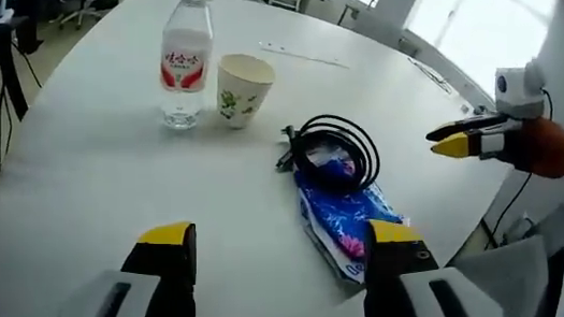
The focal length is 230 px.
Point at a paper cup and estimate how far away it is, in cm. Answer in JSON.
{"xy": [246, 90], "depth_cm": 25.4}
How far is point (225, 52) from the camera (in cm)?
45.9
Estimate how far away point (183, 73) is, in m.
0.209
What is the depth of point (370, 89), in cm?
59.2
